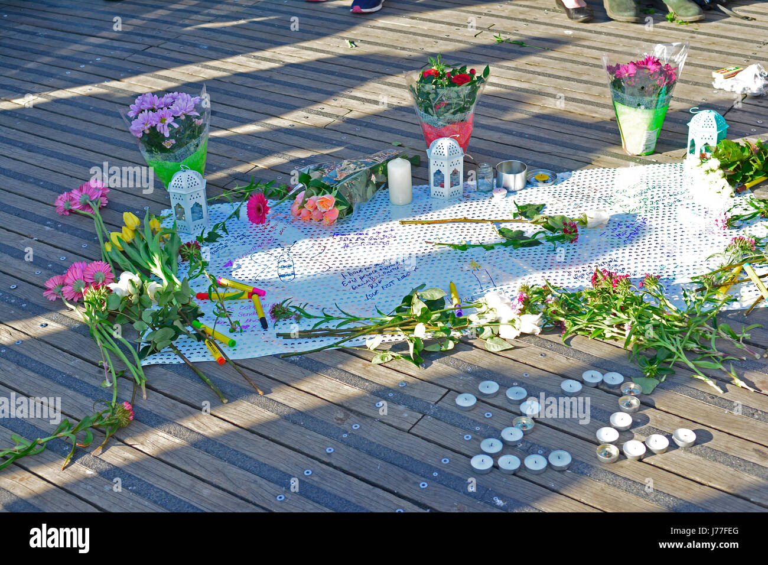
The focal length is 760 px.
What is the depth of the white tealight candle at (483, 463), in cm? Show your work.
Edges: (470, 462), (493, 462)
Physical span ≈ 6.7 cm
Span in the image = 493 - 470 = 23 px
Distance = focal length · physical span / span in the image = 760 · 6.7 / 23 = 221.4 cm
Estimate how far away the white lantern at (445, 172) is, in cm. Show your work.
Edges: (443, 137), (447, 199)
Physical span ≈ 27.3 cm
Span in the image = √((447 - 443)² + (199 - 137)²) = 62 px
Distance = focal length · physical span / span in the image = 760 · 27.3 / 62 = 334.6 cm
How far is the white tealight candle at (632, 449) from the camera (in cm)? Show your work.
Edges: (622, 449), (646, 449)
Physical span ≈ 6.9 cm
Span in the image = 646 - 622 = 24 px
Distance = focal length · physical span / span in the image = 760 · 6.9 / 24 = 218.5 cm
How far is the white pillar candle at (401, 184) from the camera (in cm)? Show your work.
Edges: (398, 157), (401, 205)
Physical span ≈ 21.0 cm
Span in the image = √((401 - 398)² + (205 - 157)²) = 48 px
Distance = focal length · physical span / span in the image = 760 · 21.0 / 48 = 332.5 cm
